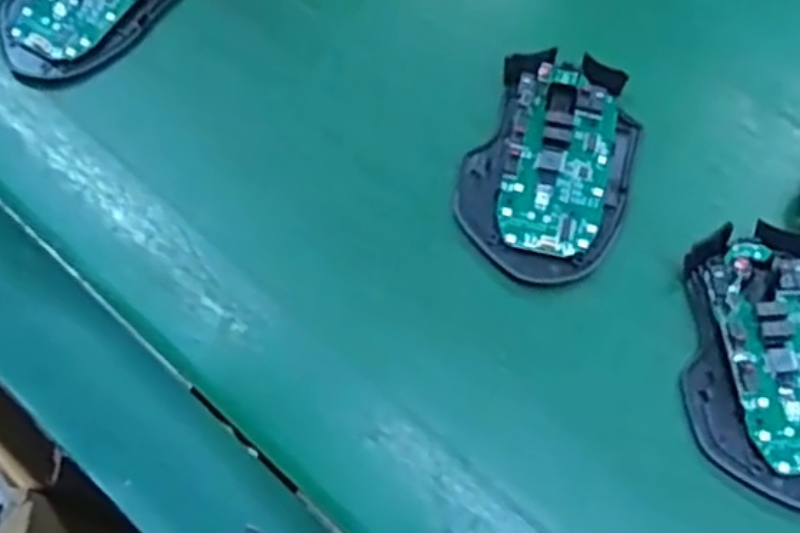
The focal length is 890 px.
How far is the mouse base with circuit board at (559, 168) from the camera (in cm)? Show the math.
Edges: (598, 61), (506, 274)
Physical size ≈ 10.5 cm
Apparent size = √((598 − 506)² + (274 − 61)²) = 232 px
Distance = focal length × physical size / apparent size = 890 × 10.5 / 232 = 40.3 cm
